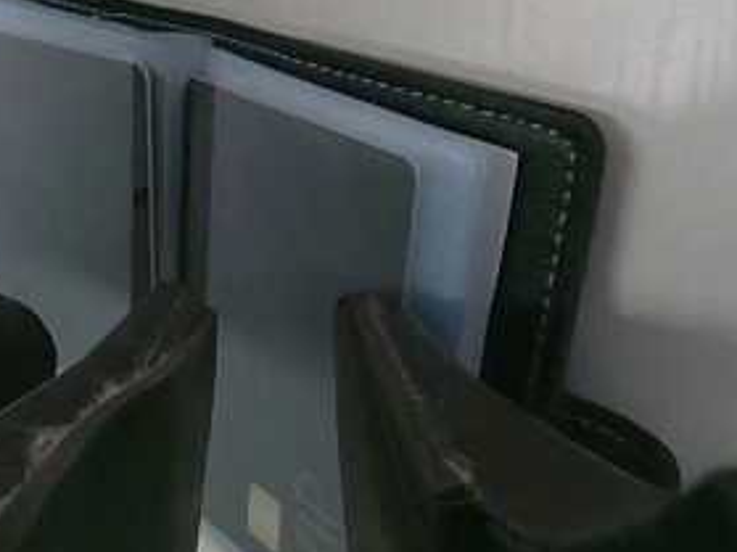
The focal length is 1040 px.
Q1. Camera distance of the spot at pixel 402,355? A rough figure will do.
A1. approximately 11 cm

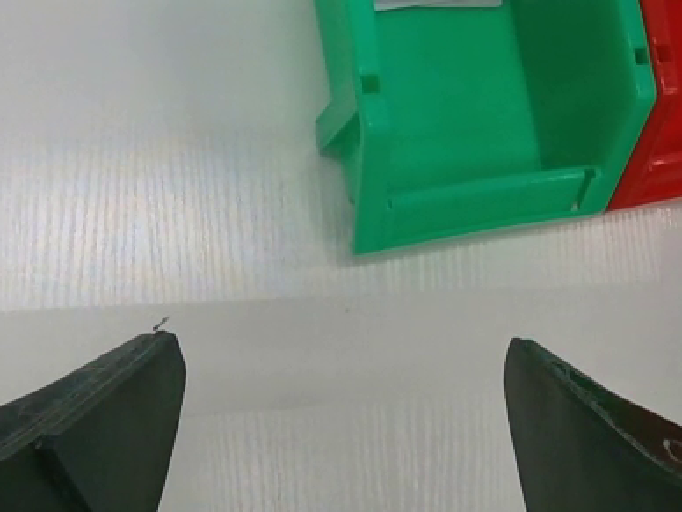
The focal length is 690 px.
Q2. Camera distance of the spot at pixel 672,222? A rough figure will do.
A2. approximately 35 cm

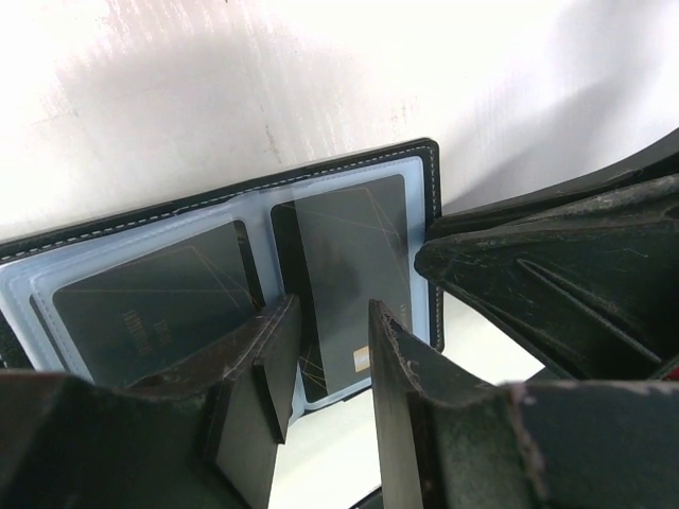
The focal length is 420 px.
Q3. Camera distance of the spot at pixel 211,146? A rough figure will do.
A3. approximately 12 cm

